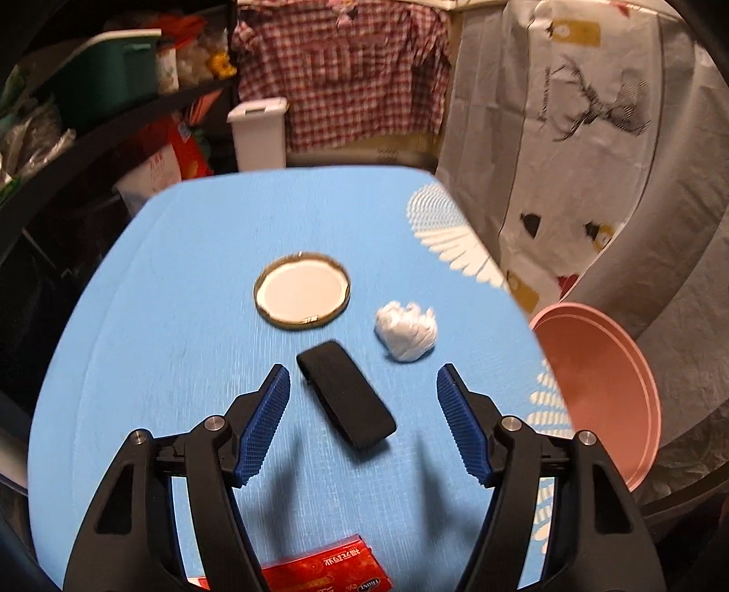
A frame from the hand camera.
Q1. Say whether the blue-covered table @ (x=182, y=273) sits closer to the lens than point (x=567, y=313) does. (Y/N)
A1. Y.

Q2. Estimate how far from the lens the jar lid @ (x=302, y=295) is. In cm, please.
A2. 22.1

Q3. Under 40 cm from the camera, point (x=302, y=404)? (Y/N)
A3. Y.

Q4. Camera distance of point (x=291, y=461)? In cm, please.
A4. 13.8

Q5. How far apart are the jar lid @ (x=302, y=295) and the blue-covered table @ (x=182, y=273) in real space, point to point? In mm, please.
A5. 128

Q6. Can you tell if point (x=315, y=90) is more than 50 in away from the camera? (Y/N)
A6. N.

